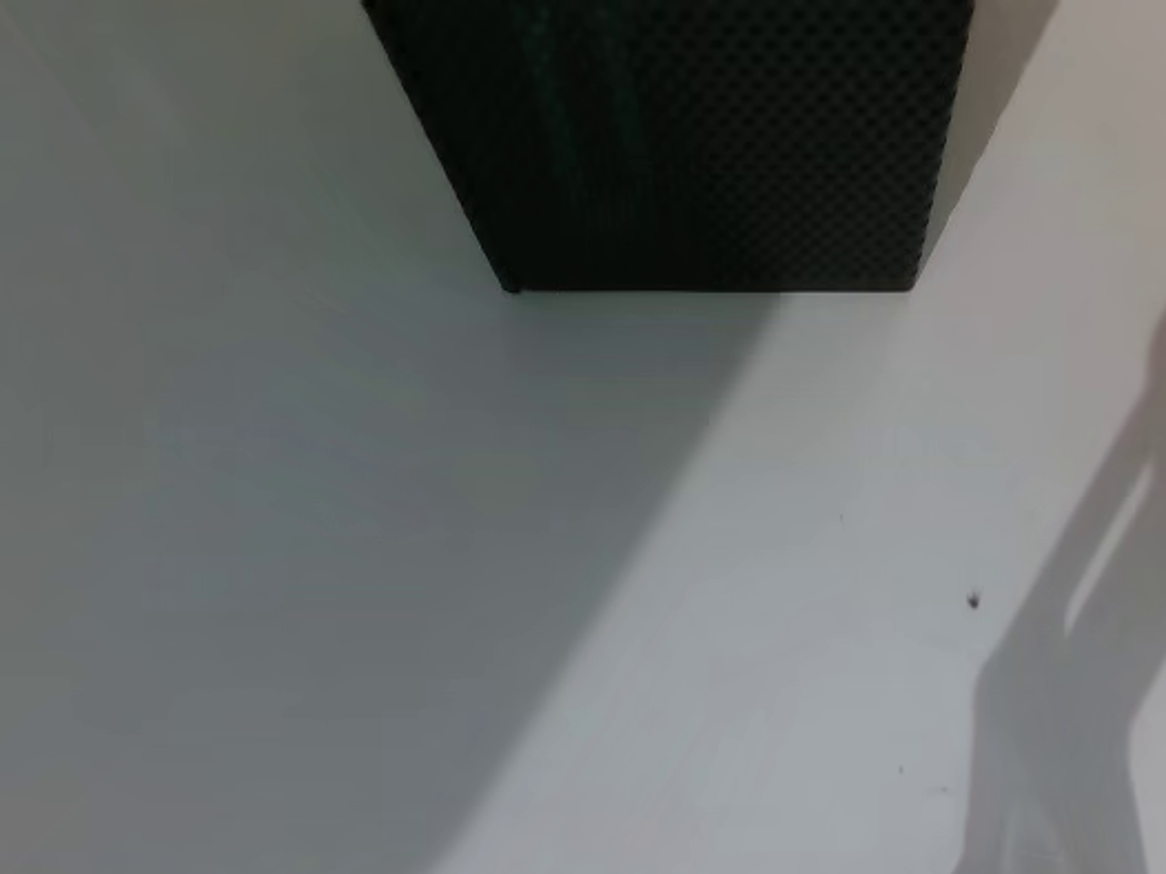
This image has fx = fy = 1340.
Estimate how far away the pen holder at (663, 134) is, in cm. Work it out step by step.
True span ≈ 7.0 cm
Edge pixels: (433, 146), (943, 146)
Span in the image = 943 - 433 = 510 px
Depth = focal length * true span / span in the image = 1340 * 7.0 / 510 = 18.4 cm
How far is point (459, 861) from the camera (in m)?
0.208
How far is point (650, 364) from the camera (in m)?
0.228
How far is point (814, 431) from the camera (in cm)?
22.4
